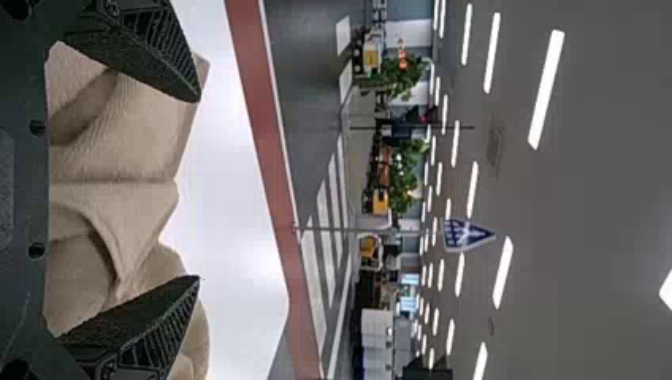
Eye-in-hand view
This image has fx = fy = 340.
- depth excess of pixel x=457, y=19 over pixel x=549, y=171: 5.3 metres
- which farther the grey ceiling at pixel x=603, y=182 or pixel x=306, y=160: pixel x=306, y=160
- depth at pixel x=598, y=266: 2.8 metres
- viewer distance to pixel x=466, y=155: 7.8 metres
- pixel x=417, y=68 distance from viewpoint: 9.3 metres
